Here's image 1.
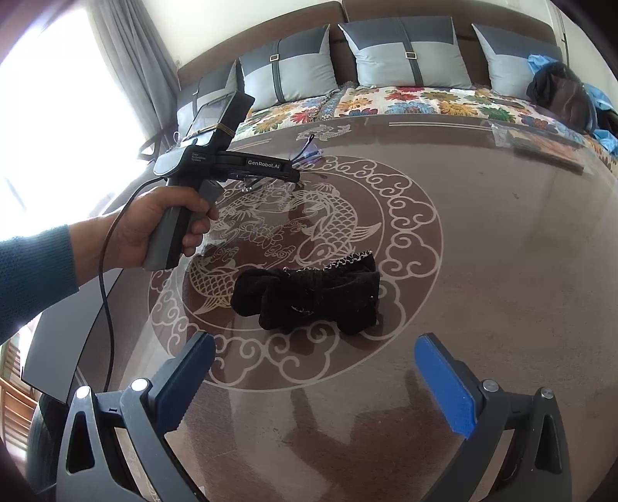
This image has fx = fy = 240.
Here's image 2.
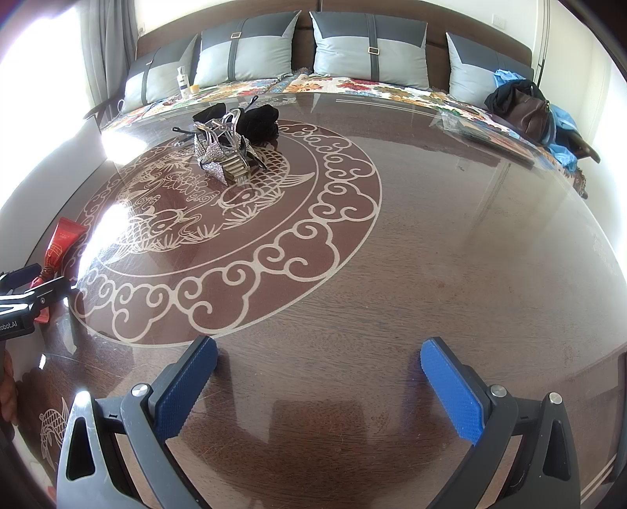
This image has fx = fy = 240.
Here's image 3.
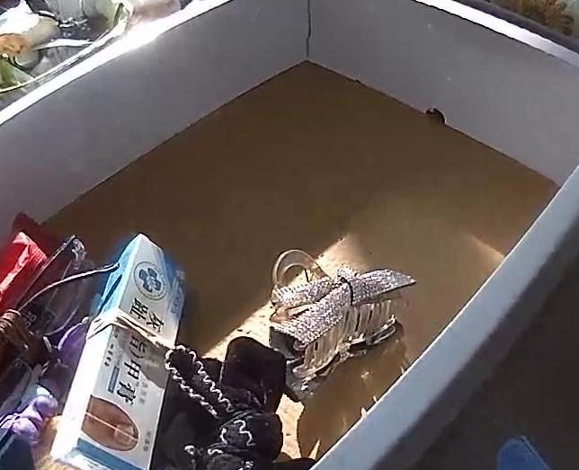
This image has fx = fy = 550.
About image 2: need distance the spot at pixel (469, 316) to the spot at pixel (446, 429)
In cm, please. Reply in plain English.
Straight line: 6.8 centimetres.
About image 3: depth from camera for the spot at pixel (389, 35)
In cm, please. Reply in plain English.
42.4 centimetres from the camera.
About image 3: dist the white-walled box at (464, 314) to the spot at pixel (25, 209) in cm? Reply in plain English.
~31.3 centimetres
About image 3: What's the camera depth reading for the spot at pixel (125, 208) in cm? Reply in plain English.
Somewhere near 39.3 centimetres.
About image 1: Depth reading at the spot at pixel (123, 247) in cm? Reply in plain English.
The camera is 17.6 centimetres from the spot at pixel (123, 247).
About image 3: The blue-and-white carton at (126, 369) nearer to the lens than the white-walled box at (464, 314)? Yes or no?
no
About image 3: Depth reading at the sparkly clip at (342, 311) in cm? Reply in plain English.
About 26.3 centimetres from the camera.
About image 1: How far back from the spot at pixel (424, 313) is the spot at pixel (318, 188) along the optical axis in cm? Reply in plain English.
Approximately 13.2 centimetres.
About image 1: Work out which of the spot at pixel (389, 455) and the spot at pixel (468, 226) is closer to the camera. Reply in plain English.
The spot at pixel (389, 455) is closer.
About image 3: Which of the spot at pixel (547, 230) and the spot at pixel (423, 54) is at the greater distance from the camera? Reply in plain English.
The spot at pixel (423, 54), by depth.
